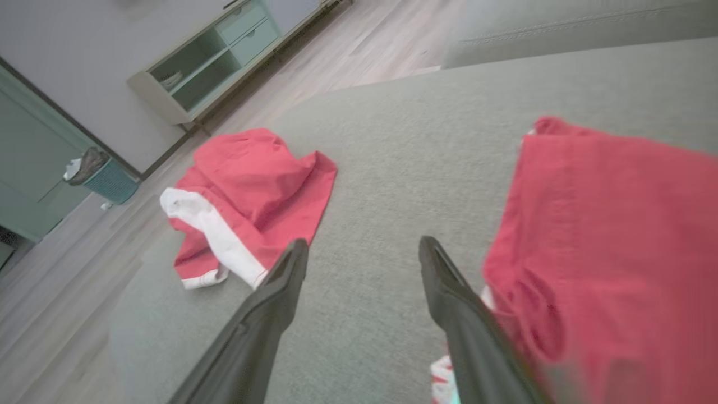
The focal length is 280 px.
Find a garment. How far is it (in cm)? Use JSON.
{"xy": [245, 202], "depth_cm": 26.2}
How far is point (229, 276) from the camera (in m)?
0.250
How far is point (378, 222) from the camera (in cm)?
20.2
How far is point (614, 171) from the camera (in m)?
0.094
